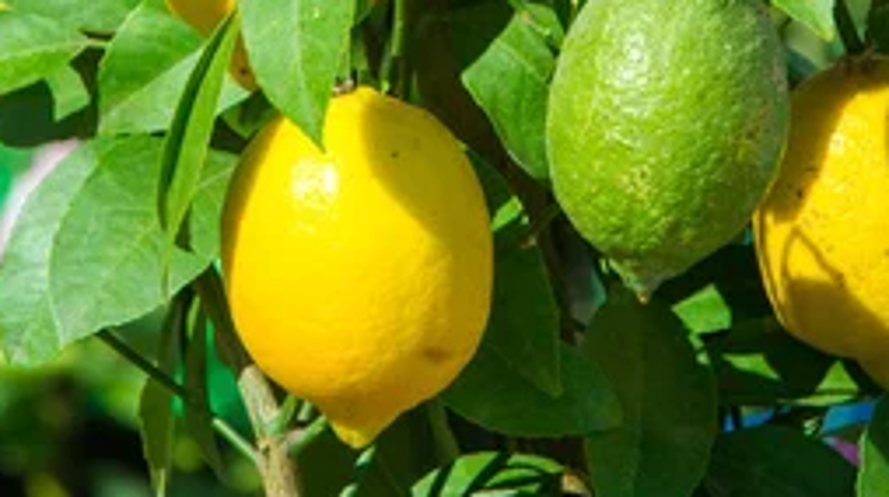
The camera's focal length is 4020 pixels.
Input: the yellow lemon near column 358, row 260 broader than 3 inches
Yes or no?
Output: No.
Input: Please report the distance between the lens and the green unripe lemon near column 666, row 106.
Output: Around 37 inches.
